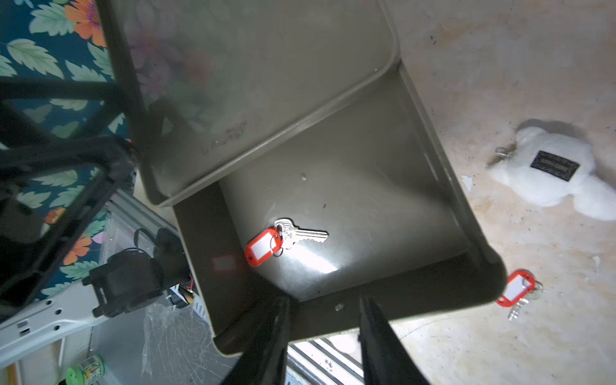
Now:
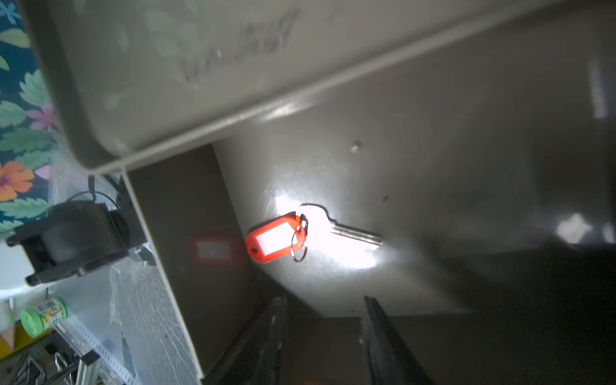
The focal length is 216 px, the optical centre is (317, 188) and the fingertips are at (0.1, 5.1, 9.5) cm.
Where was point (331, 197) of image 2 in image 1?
[294, 211]
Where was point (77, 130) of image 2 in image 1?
[150, 186]
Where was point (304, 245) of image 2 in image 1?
[281, 247]
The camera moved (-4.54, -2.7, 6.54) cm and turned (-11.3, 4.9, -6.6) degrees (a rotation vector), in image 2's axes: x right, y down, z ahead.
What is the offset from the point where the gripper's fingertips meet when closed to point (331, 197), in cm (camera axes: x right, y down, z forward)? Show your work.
In image 1: (294, 211)
Lens distortion: small
With the camera's turn undone = (294, 211) rotated by (11.3, -4.9, 6.6) degrees = (275, 164)
Shift in x = 275 - 331 = -56 px
Pixels from centre = 275 - 317 = -42 px
Depth = (focal length · move right - pixels from centre · move ahead) / shift = (216 · (-4.54) - (-42) · 6.54) / (-56) = (-980.64 - (-274.68)) / (-56) = -705.96 / (-56) = 12.6 cm
Right of the camera = (x - centre x) · depth / focal length = (331 - 317) · 12.6 / 216 = 0.8 cm
Down from the camera = (y - centre y) · depth / focal length = (197 - 188) · 12.6 / 216 = 0.5 cm
Offset = (right, down, depth) - fingertips = (0.8, 0.5, 12.6) - (0.1, 5.1, 9.5) = (0.7, -4.6, 3.1) cm
Would closing now pinch that exact spot? no
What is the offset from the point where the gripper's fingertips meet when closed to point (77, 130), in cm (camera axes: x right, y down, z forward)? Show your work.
In image 1: (150, 186)
Lens distortion: small
With the camera's turn undone = (150, 186) rotated by (11.3, -4.9, 6.6) degrees = (116, 118)
Shift in x = 116 - 77 = 39 px
Pixels from centre = 116 - 317 = -201 px
Depth = (focal length · move right - pixels from centre · move ahead) / shift = (216 · (-4.54) - (-201) · 6.54) / 39 = (-980.64 - (-1314.54)) / 39 = 333.9 / 39 = 8.6 cm
Right of the camera ≈ -9.6 cm
Down from the camera ≈ -2.1 cm
Offset = (right, down, depth) - fingertips = (-9.6, -2.1, 8.6) - (0.1, 5.1, 9.5) = (-9.7, -7.2, -0.9) cm
Would closing now pinch that exact spot? no
